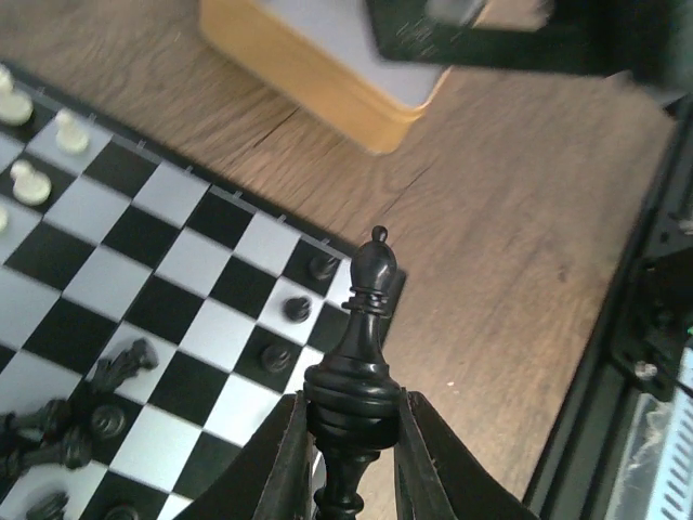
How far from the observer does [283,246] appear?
10.56 inches

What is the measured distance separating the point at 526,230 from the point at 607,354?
0.12 m

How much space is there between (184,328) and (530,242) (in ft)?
0.93

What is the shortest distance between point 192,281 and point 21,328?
8.3 cm

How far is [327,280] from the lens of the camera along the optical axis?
10.68 inches

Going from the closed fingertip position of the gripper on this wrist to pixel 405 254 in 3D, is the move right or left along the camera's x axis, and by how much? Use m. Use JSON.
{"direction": "right", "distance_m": 0.040}

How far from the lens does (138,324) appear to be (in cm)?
22.5

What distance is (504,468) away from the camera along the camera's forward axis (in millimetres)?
287

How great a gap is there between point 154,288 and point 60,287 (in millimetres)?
45

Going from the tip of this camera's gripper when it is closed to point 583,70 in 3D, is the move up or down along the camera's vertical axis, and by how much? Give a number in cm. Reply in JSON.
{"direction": "up", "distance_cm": 8.8}

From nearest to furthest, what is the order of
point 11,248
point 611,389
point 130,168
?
point 11,248
point 130,168
point 611,389

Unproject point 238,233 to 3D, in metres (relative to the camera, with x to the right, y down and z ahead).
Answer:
(-0.069, -0.019, 0.261)

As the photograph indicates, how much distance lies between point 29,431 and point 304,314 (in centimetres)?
14.2

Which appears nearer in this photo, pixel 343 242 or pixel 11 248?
pixel 11 248

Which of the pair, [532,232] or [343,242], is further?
[532,232]

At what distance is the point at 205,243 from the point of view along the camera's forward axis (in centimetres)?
25.2

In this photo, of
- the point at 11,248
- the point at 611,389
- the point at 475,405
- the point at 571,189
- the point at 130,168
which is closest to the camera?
the point at 11,248

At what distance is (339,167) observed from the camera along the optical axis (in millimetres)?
322

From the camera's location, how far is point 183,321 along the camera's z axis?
0.23 m

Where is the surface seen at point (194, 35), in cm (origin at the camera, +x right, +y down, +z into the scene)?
(-11.9, -17.3, 31.8)

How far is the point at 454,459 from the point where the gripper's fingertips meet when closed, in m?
0.04

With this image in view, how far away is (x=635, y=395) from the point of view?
34.1 centimetres

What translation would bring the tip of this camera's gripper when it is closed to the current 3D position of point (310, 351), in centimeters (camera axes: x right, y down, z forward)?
(-2.5, 1.7, 15.7)

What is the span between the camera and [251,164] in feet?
0.98

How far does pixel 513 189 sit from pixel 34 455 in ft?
1.23

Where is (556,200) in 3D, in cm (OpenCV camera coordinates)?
(19.0, -5.8, 39.1)

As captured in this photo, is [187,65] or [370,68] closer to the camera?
[187,65]
